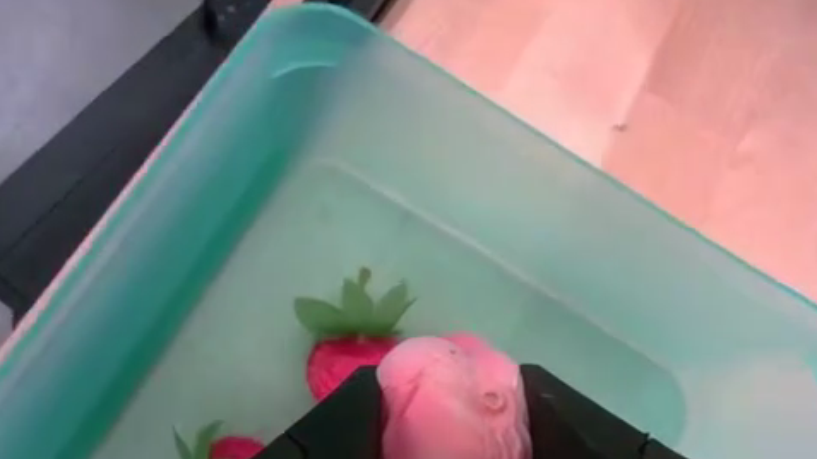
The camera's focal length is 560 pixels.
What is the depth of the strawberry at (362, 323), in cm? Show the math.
Real size ~ 3.7 cm
Opposite edges: (314, 346), (413, 299)
Apparent size = sqrt((413 - 314)**2 + (346 - 299)**2) = 110 px
Depth = focal length * real size / apparent size = 560 * 3.7 / 110 = 18.8 cm
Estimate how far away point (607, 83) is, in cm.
22.0
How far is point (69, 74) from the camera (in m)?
1.032
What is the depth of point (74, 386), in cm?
13.9
